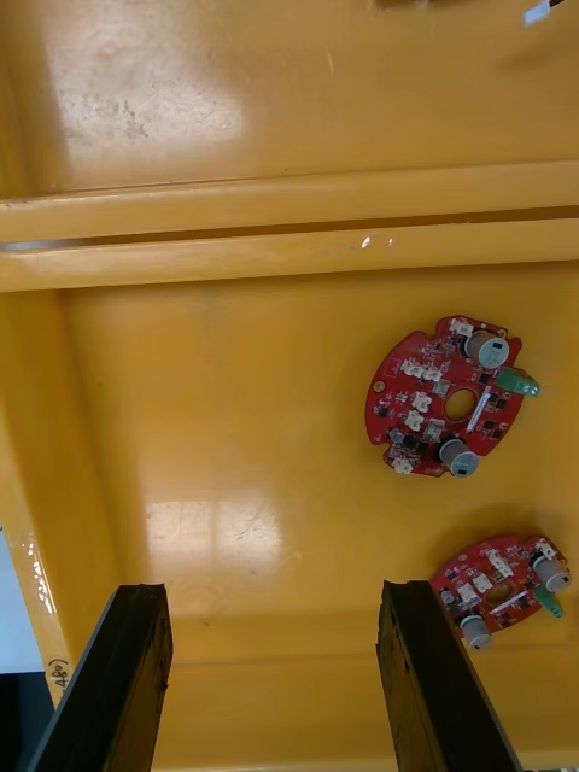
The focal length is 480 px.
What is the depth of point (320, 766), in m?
0.274
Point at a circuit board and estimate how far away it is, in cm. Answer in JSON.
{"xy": [407, 401], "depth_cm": 24.9}
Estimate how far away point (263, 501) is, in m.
0.285
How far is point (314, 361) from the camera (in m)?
0.256
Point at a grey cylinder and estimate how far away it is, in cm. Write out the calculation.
Pixel: (487, 350)
Edge pixels: (467, 340), (506, 359)
Size in pixels = √((506 − 467)² + (359 − 340)²) = 43 px
Real size ≈ 2.0 cm
Depth = focal length × real size ÷ size in pixels = 480 × 2.0 ÷ 43 = 22.3 cm
